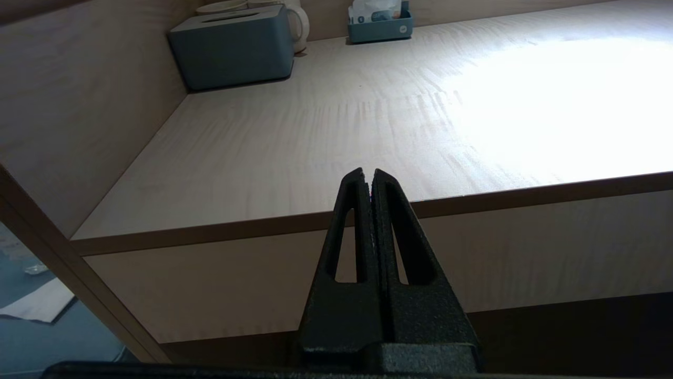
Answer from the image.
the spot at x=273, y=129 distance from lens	0.359 m
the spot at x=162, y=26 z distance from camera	0.415 m
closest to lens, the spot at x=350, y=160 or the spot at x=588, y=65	the spot at x=350, y=160
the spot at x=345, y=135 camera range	0.334 m
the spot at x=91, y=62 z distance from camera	0.296 m
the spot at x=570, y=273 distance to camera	0.307 m
